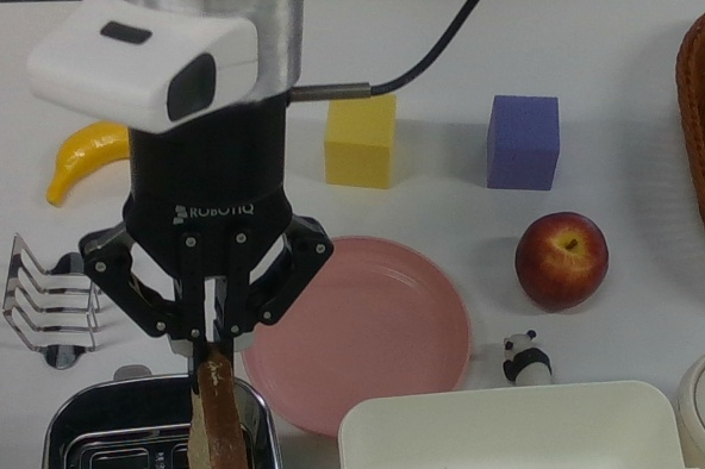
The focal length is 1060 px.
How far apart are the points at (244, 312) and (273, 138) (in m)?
0.106
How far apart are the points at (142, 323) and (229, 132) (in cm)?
12.3
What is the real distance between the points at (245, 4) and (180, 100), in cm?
5.1
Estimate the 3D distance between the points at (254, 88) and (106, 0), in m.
0.070
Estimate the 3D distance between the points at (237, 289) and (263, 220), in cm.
3.9
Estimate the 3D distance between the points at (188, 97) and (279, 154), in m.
0.082
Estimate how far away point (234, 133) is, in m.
0.480
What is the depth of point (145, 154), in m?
0.491
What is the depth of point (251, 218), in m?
0.537
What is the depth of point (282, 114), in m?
0.502
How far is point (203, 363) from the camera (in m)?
0.581
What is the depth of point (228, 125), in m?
0.476
